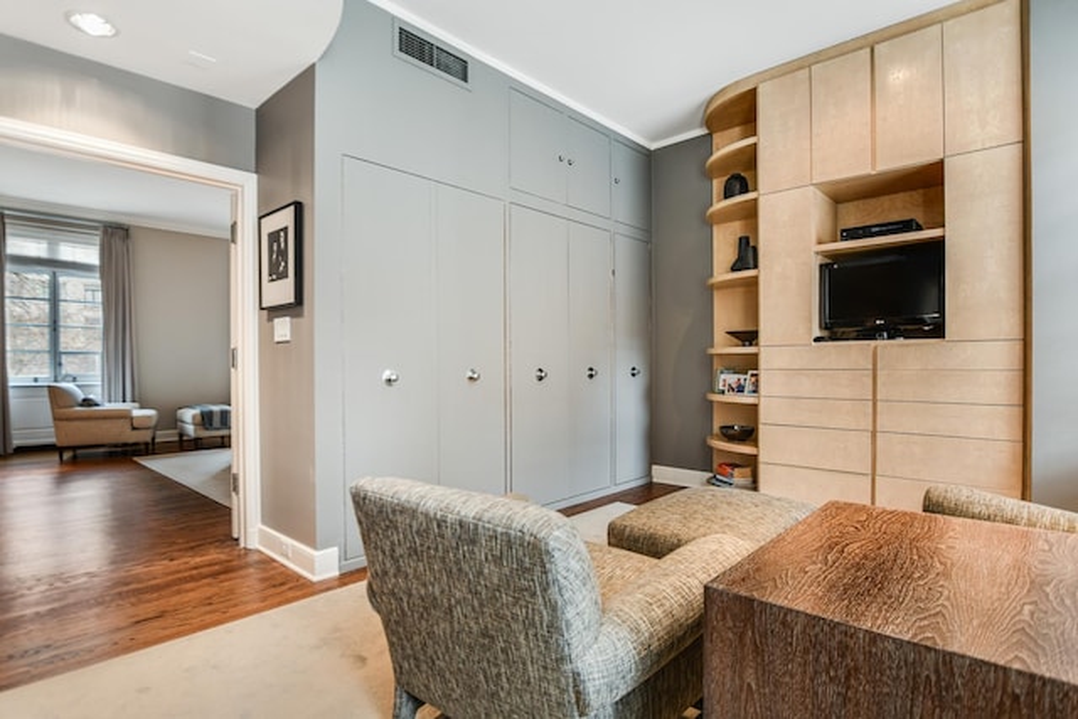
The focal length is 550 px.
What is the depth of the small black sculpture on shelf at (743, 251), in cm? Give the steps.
Edges: (743, 234), (743, 271)
Actual span ≈ 25.5 cm
Span in the image = 271 − 234 = 37 px
Distance = focal length × actual span / span in the image = 550 × 25.5 / 37 = 379.1 cm
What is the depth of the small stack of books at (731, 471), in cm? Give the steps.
Edges: (715, 468), (753, 473)
Actual span ≈ 27.8 cm
Span in the image = √((753 − 715)² + (473 − 468)²) = 38 px
Distance = focal length × actual span / span in the image = 550 × 27.8 / 38 = 402.4 cm
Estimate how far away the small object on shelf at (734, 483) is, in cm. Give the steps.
Edges: (707, 480), (755, 486)
Actual span ≈ 34.3 cm
Span in the image = √((755 − 707)² + (486 − 480)²) = 48 px
Distance = focal length × actual span / span in the image = 550 × 34.3 / 48 = 393.0 cm
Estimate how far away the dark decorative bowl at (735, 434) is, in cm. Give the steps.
Edges: (719, 431), (754, 433)
Actual span ≈ 25.4 cm
Span in the image = √((754 − 719)² + (433 − 431)²) = 35 px
Distance = focal length × actual span / span in the image = 550 × 25.4 / 35 = 399.1 cm
